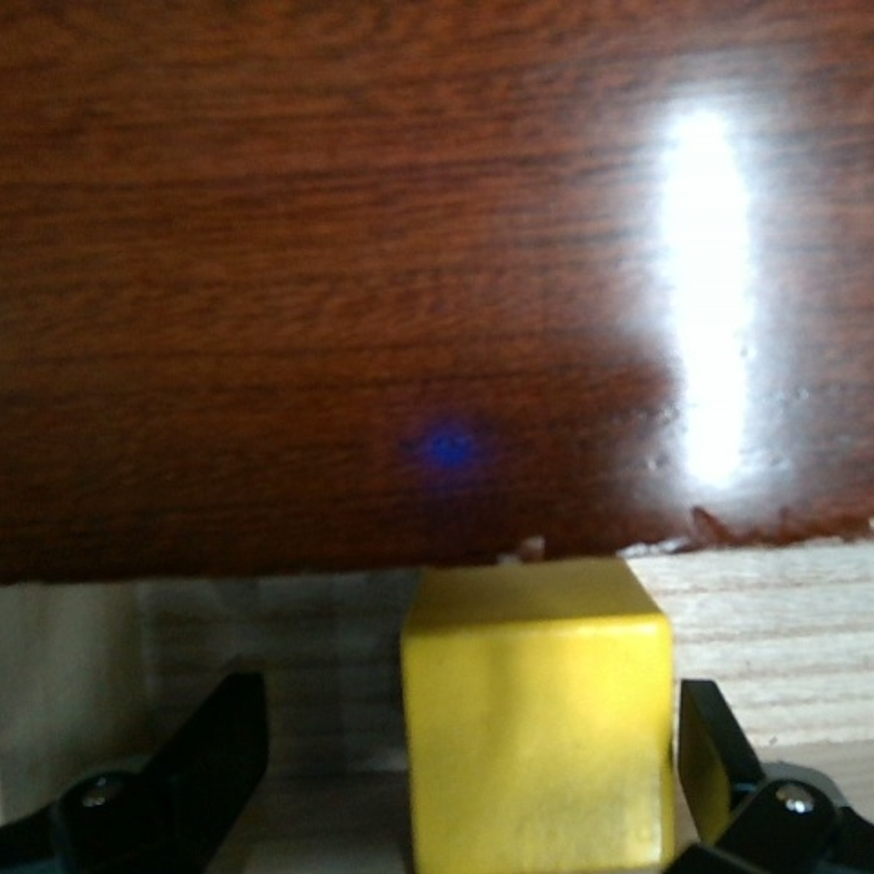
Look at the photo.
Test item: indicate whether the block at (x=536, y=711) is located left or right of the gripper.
Right.

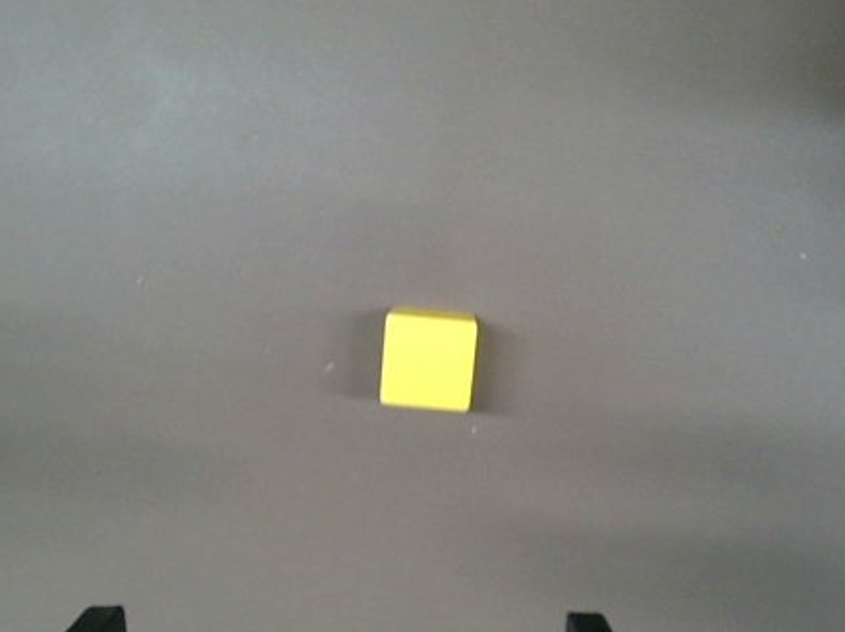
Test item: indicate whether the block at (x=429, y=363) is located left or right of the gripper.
Right.

